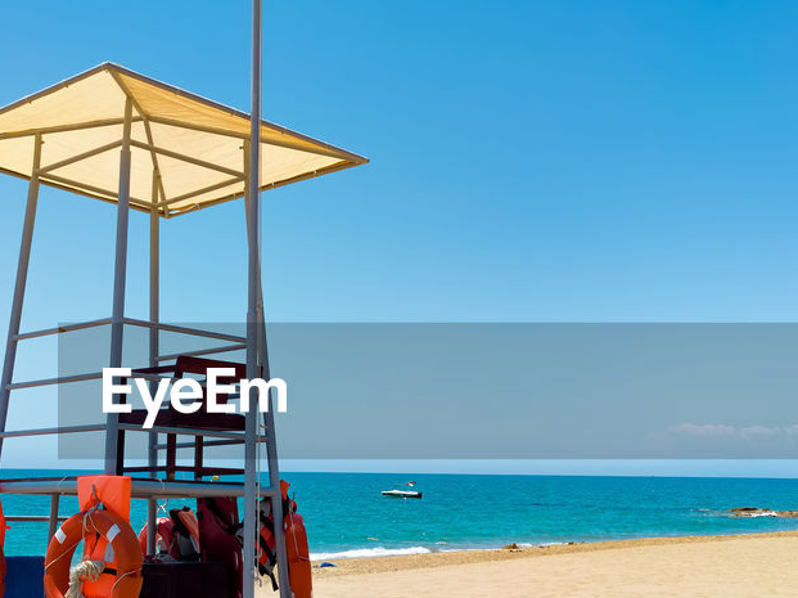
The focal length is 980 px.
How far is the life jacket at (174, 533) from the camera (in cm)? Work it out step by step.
Edge pixels: (139, 533), (199, 533)
Physical size ≈ 32.6 cm
Apparent size = 199 − 139 = 60 px
Distance from the camera = focal length × physical size / apparent size = 980 × 32.6 / 60 = 532.5 cm
